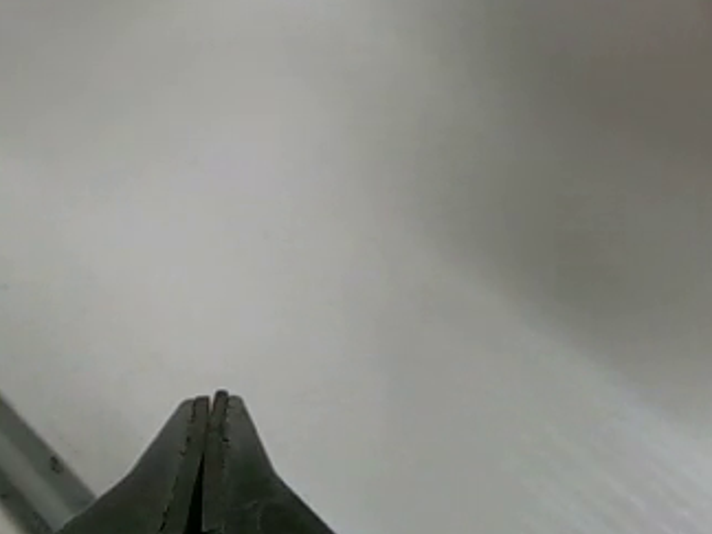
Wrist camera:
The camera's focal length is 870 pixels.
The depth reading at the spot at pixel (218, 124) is 11.0 in.
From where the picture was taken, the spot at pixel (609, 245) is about 9.8 in away.
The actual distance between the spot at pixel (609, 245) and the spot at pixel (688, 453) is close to 2.3 in.
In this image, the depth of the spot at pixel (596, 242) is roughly 9.9 in.
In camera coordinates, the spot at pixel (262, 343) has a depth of 10.2 in.
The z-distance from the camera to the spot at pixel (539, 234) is 10.0 in.
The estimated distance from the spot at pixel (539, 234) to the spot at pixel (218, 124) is 4.1 in.
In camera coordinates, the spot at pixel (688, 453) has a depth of 9.2 in.
